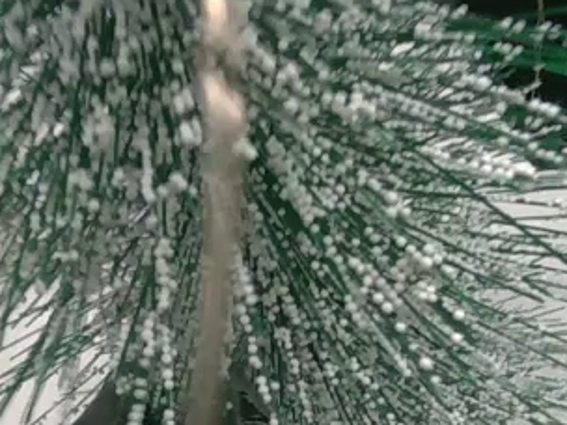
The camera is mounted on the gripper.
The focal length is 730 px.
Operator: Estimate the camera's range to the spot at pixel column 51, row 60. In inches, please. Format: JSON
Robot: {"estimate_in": 4.1}
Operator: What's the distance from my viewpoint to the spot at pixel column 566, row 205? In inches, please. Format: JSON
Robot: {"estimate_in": 13.4}
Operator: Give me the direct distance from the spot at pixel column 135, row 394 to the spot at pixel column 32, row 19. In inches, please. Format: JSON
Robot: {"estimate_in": 2.4}
